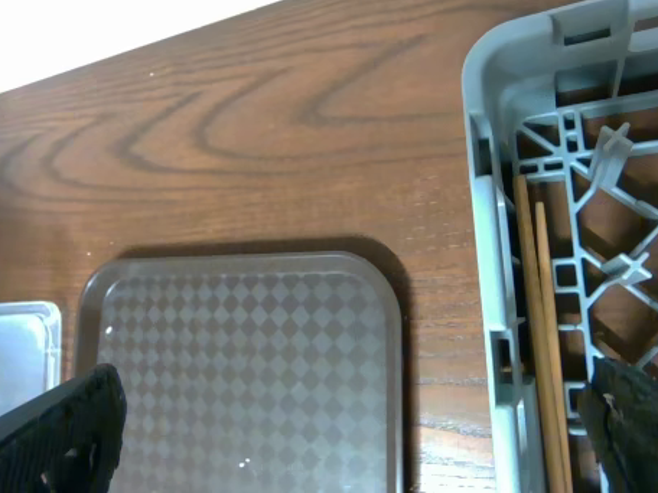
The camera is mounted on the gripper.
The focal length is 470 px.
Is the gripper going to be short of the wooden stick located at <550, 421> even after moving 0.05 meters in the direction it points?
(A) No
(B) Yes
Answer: (B) Yes
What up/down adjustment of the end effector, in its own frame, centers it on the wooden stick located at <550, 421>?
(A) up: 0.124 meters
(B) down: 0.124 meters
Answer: (B) down: 0.124 meters
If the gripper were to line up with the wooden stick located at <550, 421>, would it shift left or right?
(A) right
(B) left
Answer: (A) right
